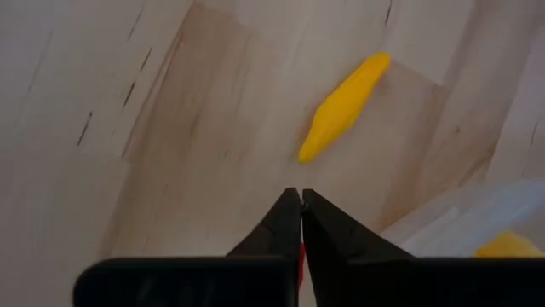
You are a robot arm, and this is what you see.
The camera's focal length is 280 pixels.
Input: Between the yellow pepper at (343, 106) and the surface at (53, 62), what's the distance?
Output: It comes to 12.0 cm.
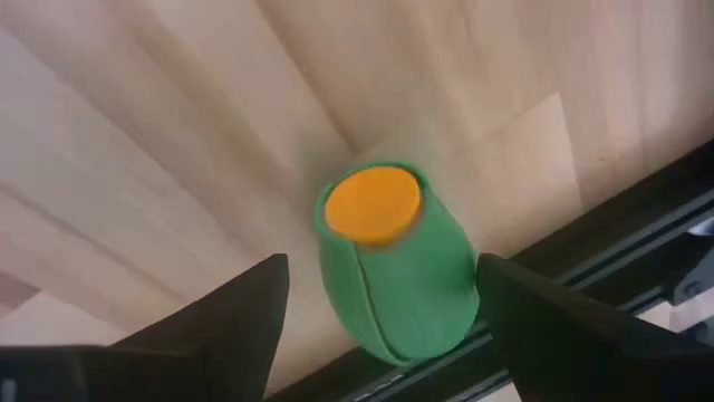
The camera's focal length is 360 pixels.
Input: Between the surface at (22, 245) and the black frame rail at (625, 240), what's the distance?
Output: It comes to 24.5 cm.
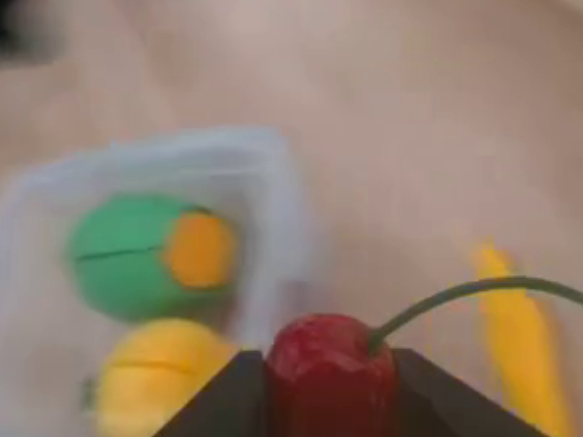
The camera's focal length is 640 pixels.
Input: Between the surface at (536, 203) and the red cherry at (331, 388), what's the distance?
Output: It comes to 12.5 cm.
